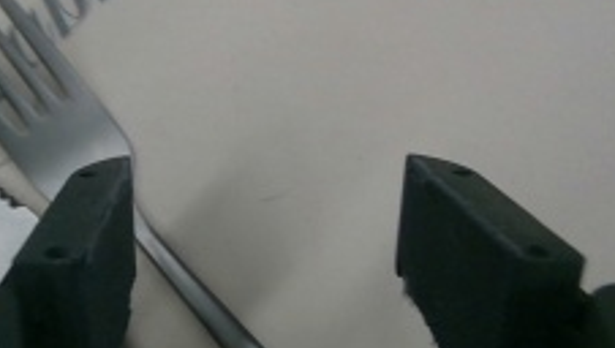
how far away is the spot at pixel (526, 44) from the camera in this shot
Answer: The range from the camera to the spot at pixel (526, 44) is 167mm.
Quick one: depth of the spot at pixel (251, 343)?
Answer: The estimated depth of the spot at pixel (251, 343) from the camera is 133mm.
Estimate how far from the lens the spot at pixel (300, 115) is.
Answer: From the lens, the spot at pixel (300, 115) is about 148mm away.
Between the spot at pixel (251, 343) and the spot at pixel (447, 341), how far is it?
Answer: The real-world distance between the spot at pixel (447, 341) and the spot at pixel (251, 343) is approximately 55mm.
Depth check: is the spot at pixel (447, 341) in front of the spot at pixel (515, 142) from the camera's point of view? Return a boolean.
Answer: true
